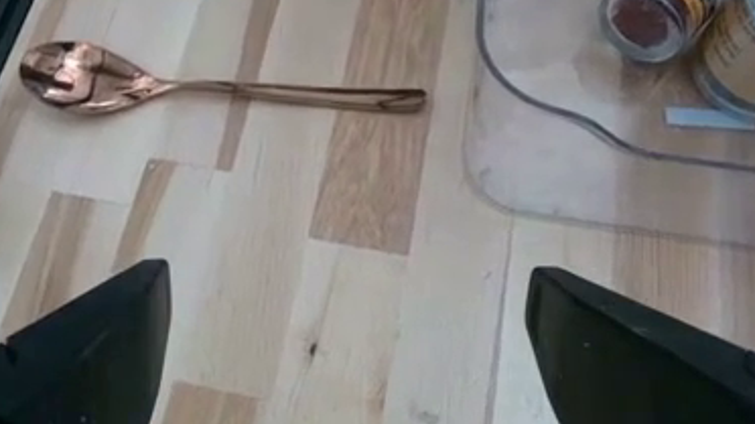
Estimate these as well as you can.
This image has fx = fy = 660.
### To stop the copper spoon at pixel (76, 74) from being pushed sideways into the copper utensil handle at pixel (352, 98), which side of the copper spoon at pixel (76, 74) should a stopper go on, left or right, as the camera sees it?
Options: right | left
right

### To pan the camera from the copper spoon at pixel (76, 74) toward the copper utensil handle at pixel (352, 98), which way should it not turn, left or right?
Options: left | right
left

